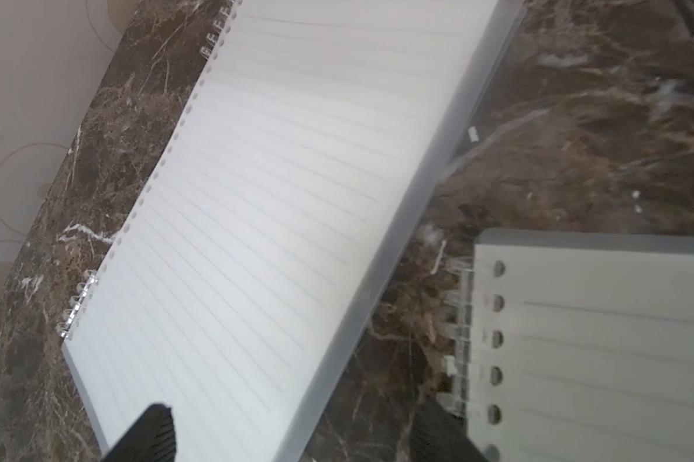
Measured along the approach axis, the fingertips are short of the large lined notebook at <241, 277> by 9cm.
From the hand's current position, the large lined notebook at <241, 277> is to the left.
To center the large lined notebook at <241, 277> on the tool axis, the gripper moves 3cm to the left and 3cm down.
